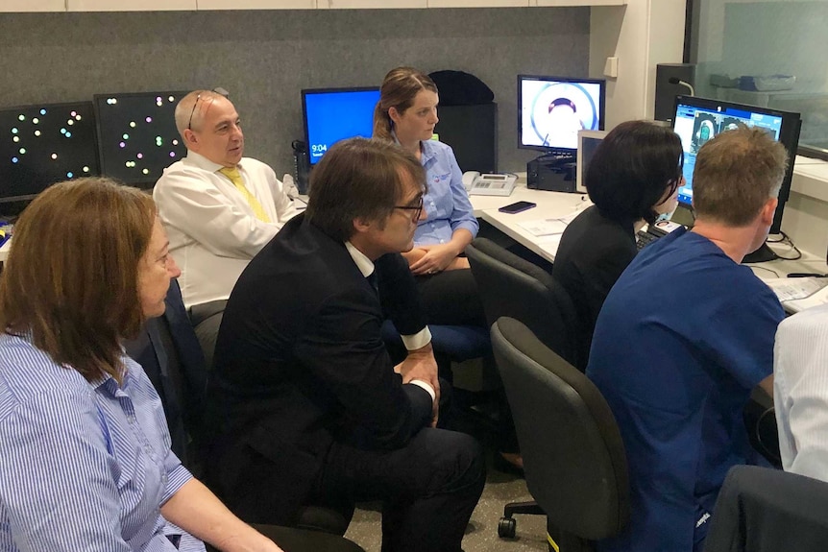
Of the two, the dark suit jacket located at (307, 369) and the computer monitor located at (721, 120), which one is farther back?
Probably the computer monitor.
Find the distance between the black trousers located at (451, 299) and the camera. (Unit: metres)
About 3.97 metres from the camera.
Depth to the yellow tie, please. (Unit: metres)
Around 4.02 metres.
Estimate the camera's range to the woman with blonde hair located at (439, 200). (Unit: metres)
4.23 metres.
